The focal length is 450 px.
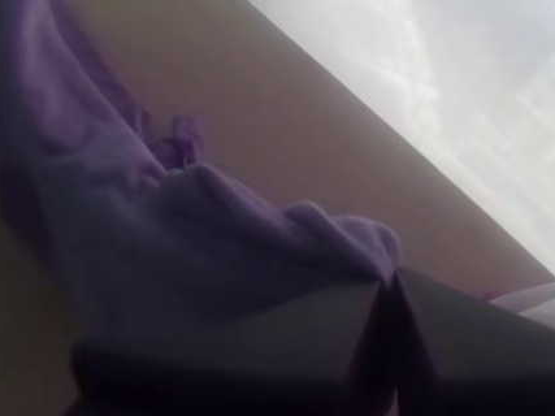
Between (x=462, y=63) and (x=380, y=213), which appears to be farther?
(x=462, y=63)

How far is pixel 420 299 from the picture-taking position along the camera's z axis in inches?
2.69

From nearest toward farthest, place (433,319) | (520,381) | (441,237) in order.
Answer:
(520,381) < (433,319) < (441,237)

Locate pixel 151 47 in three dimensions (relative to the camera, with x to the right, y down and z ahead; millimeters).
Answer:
(-177, -205, 555)

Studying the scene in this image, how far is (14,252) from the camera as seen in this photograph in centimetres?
37.5

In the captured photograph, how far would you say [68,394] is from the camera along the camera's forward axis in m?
0.325

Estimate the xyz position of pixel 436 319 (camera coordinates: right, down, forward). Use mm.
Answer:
(22, 16, 59)

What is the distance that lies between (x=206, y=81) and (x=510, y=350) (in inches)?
21.42

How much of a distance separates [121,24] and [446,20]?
517 mm

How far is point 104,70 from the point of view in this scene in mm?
506

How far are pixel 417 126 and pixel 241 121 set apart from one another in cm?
42.3

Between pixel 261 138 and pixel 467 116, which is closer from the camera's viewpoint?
pixel 261 138

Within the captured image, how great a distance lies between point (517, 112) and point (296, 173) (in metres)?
0.408

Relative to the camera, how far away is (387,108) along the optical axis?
0.841 m

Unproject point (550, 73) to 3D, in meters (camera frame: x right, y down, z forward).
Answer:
(0.410, -0.204, 0.566)

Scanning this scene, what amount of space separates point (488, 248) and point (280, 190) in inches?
10.29

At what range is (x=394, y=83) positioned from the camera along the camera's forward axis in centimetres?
80.3

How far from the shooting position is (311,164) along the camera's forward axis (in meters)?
0.512

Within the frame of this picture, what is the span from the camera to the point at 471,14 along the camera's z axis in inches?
24.39

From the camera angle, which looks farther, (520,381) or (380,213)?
(380,213)

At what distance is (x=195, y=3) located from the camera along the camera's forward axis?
24.72 inches

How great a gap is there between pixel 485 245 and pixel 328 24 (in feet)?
1.868

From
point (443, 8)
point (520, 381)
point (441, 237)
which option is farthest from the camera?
point (443, 8)
